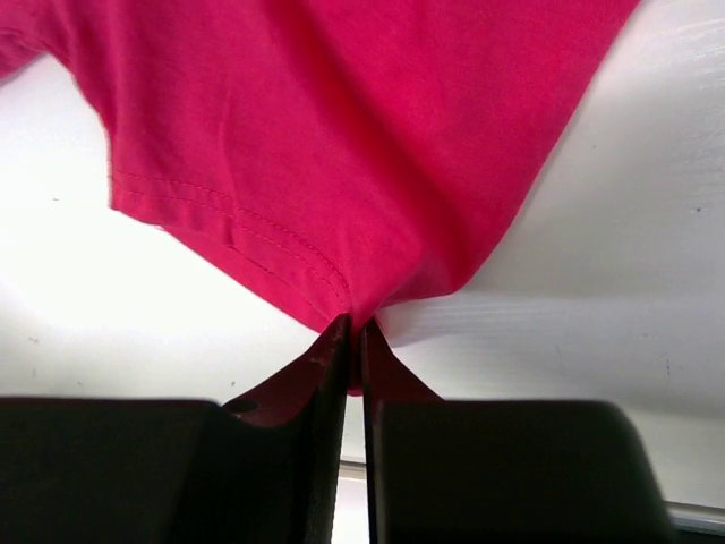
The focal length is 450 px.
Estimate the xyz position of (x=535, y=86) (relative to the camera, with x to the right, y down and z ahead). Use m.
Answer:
(0.040, -0.044, 0.108)

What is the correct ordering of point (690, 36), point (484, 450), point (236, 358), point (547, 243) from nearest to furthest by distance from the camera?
point (484, 450) → point (690, 36) → point (547, 243) → point (236, 358)

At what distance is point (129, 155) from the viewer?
0.157 m

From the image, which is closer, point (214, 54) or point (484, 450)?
point (484, 450)

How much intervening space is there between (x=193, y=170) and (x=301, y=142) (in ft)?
0.156

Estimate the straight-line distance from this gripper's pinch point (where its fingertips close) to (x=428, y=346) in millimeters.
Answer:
35

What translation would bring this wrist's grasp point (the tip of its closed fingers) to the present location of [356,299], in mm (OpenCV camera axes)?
(0, -8, 5)

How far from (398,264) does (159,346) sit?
0.161 meters

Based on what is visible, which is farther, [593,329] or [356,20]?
[593,329]

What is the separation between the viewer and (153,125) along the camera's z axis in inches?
5.96

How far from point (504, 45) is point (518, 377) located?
0.363 feet

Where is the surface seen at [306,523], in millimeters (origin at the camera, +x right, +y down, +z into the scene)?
(-12, 45, 78)

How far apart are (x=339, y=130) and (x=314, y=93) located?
0.012m

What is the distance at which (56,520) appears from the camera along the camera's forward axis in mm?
29

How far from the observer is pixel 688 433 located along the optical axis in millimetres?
148

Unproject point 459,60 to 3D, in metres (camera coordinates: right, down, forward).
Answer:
(0.022, -0.052, 0.111)

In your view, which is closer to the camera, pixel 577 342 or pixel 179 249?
pixel 577 342

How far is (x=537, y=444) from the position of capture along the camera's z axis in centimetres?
3.2

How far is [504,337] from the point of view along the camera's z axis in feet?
0.505

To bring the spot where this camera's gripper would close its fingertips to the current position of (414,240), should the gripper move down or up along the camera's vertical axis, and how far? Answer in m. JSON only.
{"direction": "up", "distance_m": 0.028}

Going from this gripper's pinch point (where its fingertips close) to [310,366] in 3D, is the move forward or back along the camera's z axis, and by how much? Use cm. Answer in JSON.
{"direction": "back", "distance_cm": 4.9}

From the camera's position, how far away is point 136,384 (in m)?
0.270

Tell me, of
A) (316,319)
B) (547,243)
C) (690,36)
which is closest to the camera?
(690,36)

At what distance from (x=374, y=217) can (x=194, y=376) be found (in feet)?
0.521

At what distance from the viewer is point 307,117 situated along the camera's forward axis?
131 millimetres

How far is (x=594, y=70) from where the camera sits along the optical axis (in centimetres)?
10.3

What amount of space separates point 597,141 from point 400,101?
0.052 meters
